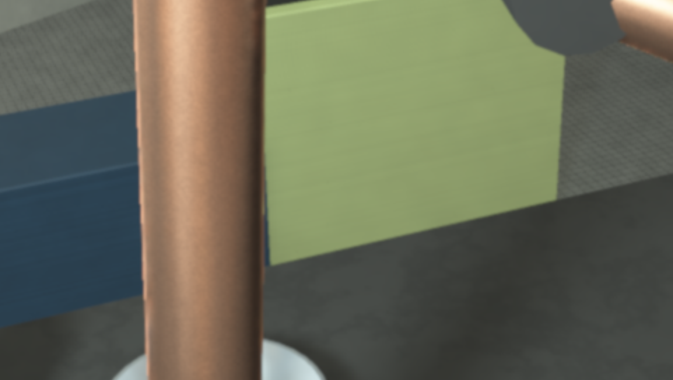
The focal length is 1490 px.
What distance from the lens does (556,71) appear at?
9.264ft

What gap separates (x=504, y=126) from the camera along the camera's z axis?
283.4 cm

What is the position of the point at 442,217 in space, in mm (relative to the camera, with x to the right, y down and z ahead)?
(205, 53, 2876)

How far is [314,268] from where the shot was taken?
1192 millimetres

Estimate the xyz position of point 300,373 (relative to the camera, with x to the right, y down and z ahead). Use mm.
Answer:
(-25, 125, 1011)

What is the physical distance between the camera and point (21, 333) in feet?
3.679

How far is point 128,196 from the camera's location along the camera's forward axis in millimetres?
2575

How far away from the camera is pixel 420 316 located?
3.704ft

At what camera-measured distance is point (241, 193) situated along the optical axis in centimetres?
61.8

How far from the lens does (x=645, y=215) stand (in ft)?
4.116

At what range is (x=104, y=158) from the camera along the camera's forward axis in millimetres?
2569
